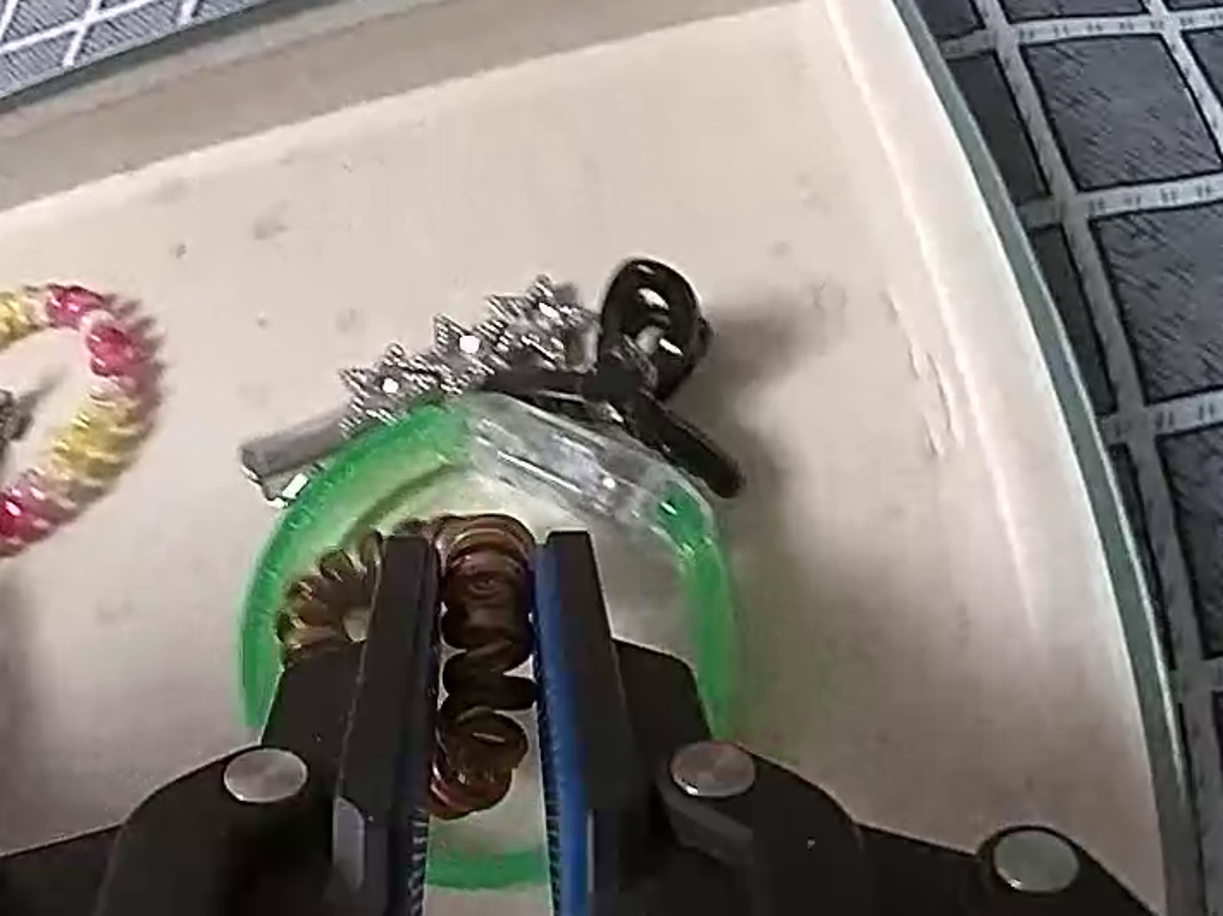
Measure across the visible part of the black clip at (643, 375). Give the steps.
Actual size ≈ 2.4 cm
Endpoints: (618, 430), (688, 282)
Size in the image = √((688 − 618)² + (430 − 282)²) = 164 px
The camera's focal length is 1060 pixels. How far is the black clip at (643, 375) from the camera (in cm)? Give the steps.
Depth = focal length × actual size ÷ size in the image = 1060 × 2.4 ÷ 164 = 15.5 cm
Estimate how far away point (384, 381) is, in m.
0.18
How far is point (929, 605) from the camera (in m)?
0.14
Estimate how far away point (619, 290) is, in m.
0.16
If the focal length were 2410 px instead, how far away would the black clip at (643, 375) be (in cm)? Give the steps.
Depth = focal length × actual size ÷ size in the image = 2410 × 2.4 ÷ 164 = 35.3 cm
